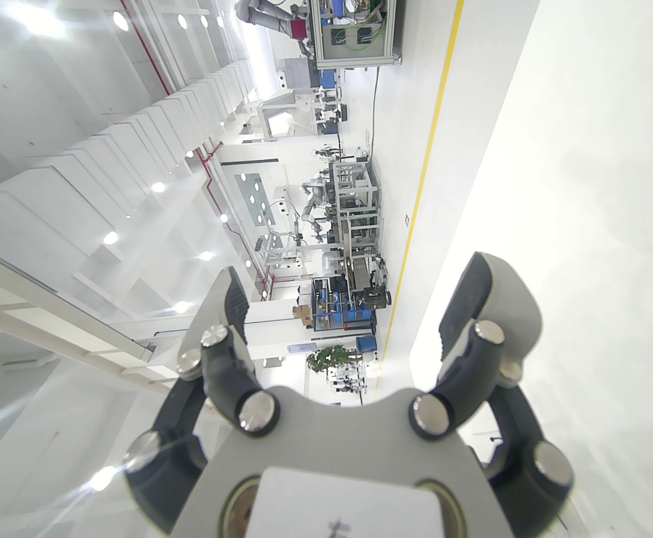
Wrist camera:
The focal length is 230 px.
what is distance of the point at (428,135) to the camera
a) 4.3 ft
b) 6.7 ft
b
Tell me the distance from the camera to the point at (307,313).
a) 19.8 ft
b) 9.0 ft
a
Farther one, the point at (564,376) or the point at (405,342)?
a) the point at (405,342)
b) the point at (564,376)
a
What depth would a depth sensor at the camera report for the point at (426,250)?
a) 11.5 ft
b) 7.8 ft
b
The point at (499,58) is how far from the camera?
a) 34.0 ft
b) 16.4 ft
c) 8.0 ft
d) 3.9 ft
d
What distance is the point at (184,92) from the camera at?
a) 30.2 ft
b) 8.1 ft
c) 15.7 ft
c
